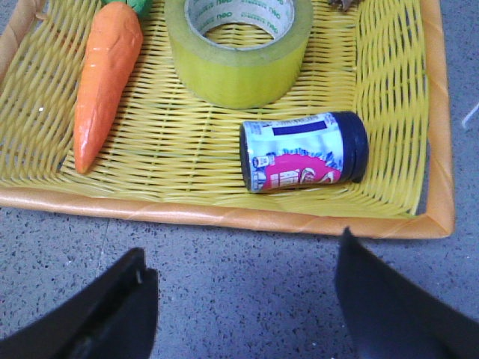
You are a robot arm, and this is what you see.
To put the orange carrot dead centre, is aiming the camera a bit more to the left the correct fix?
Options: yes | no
yes
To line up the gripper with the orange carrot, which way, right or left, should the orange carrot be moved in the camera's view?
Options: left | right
right
